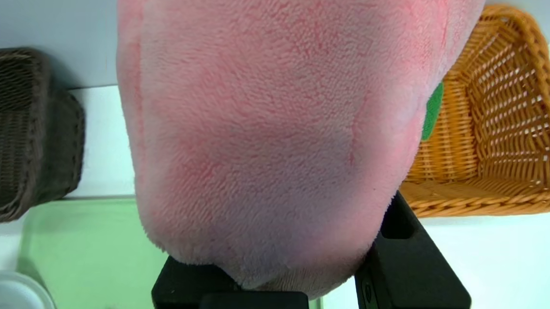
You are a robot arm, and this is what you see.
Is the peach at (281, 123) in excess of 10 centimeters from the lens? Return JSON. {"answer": false}
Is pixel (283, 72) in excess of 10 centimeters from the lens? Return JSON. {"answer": false}
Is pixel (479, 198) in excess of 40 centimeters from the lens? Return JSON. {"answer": false}
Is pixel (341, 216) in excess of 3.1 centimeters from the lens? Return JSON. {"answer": true}
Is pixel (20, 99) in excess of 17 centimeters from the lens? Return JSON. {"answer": true}
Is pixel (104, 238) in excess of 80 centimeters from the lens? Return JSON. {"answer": false}
